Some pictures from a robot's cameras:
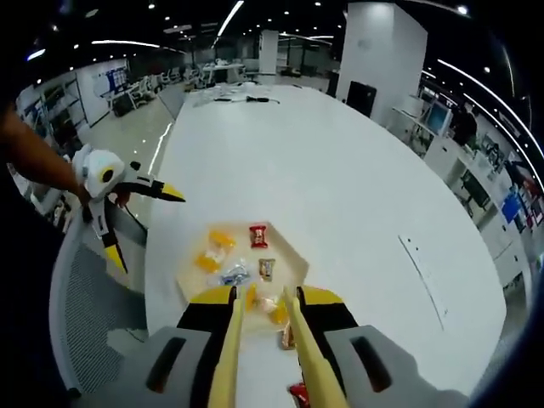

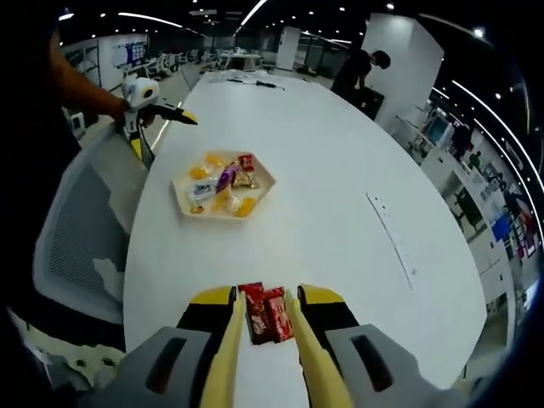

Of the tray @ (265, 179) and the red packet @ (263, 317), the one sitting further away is the tray.
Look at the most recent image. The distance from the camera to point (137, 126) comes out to 0.278 m.
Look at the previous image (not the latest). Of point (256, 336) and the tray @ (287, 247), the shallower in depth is point (256, 336).
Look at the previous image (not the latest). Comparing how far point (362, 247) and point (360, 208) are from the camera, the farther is point (360, 208).
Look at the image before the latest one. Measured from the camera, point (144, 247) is 0.326 m away.
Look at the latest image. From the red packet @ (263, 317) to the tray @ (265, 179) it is 0.276 m.
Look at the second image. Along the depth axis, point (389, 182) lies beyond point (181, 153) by 0.093 m.
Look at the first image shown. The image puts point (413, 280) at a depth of 0.284 m.
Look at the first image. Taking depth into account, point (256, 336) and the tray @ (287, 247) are 0.163 m apart.
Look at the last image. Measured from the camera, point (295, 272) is 0.290 m away.
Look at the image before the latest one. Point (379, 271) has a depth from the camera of 0.305 m.
